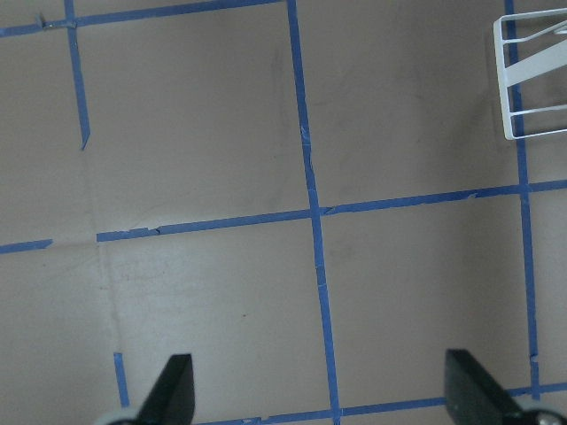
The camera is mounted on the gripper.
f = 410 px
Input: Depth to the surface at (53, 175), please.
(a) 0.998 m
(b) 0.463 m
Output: b
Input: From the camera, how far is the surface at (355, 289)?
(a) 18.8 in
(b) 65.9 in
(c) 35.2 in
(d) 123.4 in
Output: a
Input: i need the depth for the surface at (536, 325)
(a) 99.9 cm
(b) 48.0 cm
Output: b
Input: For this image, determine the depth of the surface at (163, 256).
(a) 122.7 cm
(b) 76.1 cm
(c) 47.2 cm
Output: c
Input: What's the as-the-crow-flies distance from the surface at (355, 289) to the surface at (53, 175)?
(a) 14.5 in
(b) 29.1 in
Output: a
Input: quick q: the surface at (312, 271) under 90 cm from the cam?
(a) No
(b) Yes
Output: b
